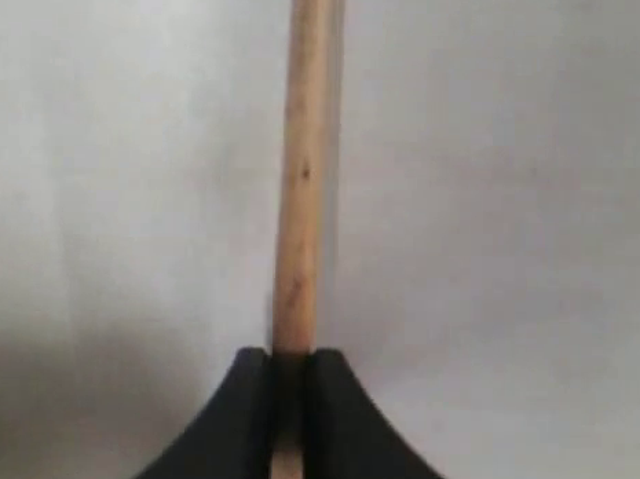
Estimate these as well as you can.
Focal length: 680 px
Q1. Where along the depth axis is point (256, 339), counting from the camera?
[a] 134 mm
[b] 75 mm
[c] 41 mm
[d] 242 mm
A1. [a] 134 mm

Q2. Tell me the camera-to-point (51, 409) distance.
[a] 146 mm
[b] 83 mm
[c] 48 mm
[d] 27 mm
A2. [a] 146 mm

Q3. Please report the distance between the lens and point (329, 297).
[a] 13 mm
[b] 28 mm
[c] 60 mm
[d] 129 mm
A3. [d] 129 mm

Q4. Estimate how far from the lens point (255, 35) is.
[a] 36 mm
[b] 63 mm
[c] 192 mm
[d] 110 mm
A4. [d] 110 mm

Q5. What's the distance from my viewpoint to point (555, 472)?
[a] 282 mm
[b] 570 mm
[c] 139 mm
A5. [c] 139 mm

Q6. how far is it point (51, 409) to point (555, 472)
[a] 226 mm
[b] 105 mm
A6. [b] 105 mm

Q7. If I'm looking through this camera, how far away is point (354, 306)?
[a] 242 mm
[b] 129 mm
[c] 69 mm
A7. [b] 129 mm

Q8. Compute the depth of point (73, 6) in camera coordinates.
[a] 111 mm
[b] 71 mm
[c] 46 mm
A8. [a] 111 mm

